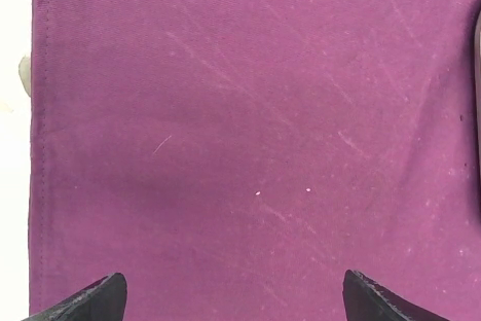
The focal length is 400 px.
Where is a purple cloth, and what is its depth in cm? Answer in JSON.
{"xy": [254, 127], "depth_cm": 20.5}
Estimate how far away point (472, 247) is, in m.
0.254
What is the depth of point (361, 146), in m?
0.219
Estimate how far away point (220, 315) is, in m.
0.232
